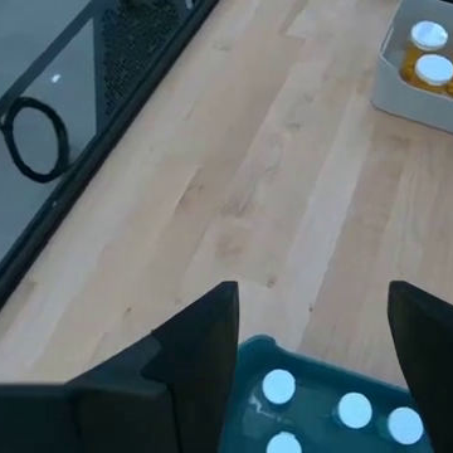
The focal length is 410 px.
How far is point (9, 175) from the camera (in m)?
1.466
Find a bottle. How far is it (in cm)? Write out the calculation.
Position in the image: (428, 39)
Endpoints: (403, 62), (438, 25)
Size in pixels = sqrt((438 - 403)**2 + (62 - 25)**2) = 51 px
Actual size ~ 6.4 cm
Depth = focal length * actual size / size in pixels = 410 * 6.4 / 51 = 51.5 cm
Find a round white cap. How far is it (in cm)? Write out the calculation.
Position in the image: (355, 413)
Endpoints: (337, 410), (371, 410)
Size in pixels = 371 - 337 = 34 px
Actual size ~ 2.7 cm
Depth = focal length * actual size / size in pixels = 410 * 2.7 / 34 = 32.6 cm
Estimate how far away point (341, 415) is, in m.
0.320
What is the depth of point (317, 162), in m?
0.502
